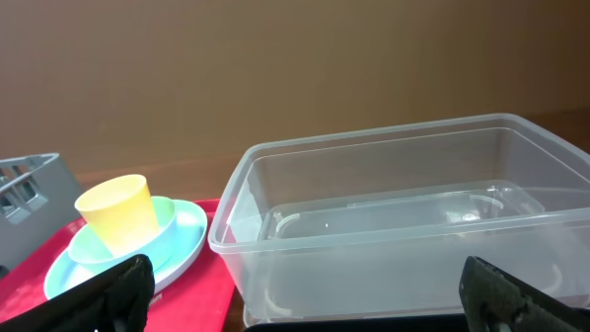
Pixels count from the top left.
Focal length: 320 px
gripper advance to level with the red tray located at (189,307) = 0.15 metres
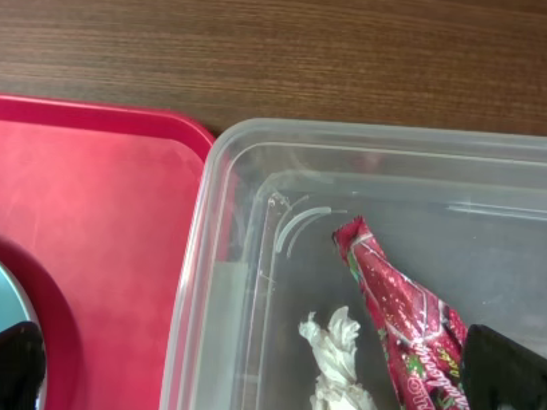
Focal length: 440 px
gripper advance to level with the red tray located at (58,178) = 0.18 metres
